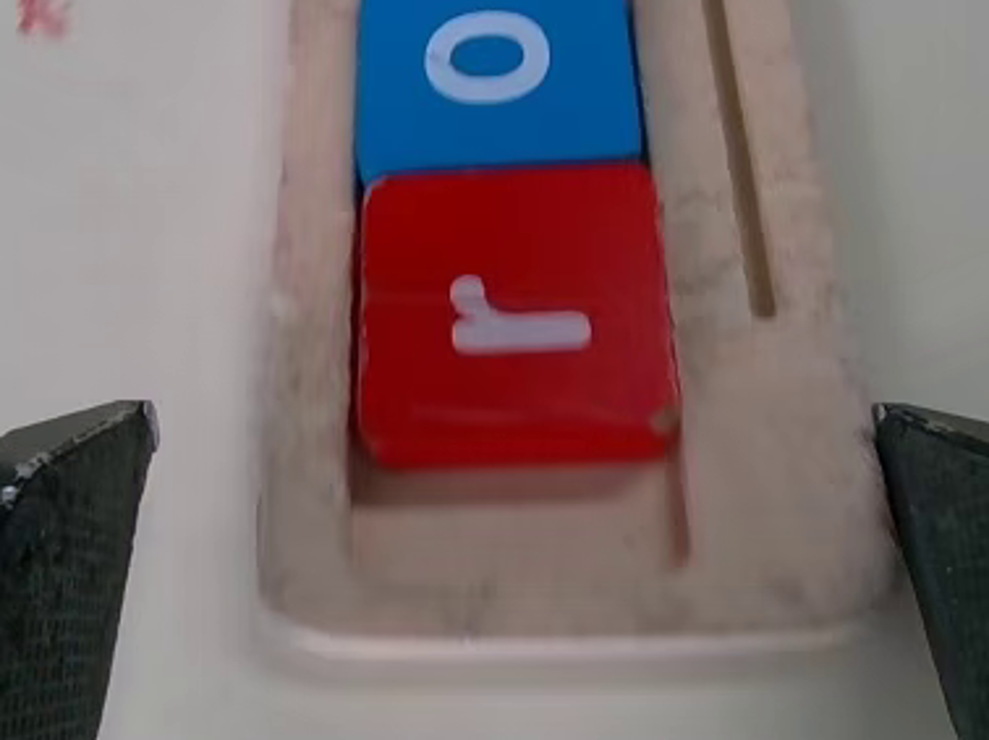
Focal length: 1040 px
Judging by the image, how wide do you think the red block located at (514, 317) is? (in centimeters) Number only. 3.0
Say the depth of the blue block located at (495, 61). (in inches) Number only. 4.6
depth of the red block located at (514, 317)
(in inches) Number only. 4.1
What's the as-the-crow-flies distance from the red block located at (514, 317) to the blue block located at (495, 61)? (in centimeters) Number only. 3.3
